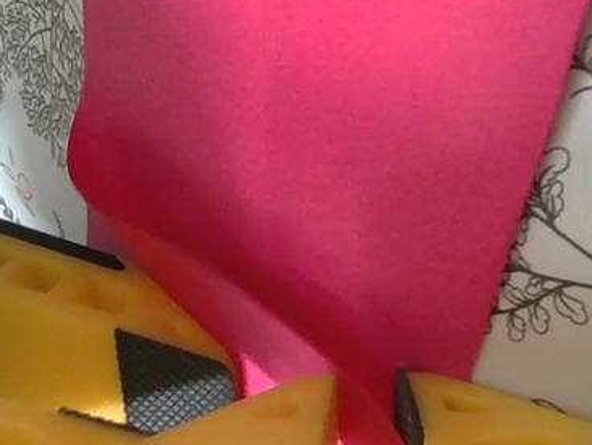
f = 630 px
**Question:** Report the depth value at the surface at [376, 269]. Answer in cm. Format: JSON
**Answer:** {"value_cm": 8.8}

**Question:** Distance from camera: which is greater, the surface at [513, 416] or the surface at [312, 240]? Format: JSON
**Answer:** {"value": "surface at [312, 240]"}

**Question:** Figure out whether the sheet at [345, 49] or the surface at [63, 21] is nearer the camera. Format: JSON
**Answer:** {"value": "sheet at [345, 49]"}

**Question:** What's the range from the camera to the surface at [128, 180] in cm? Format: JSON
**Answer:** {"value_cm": 13.1}

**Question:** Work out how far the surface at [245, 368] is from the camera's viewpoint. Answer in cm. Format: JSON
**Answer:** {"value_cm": 11.7}

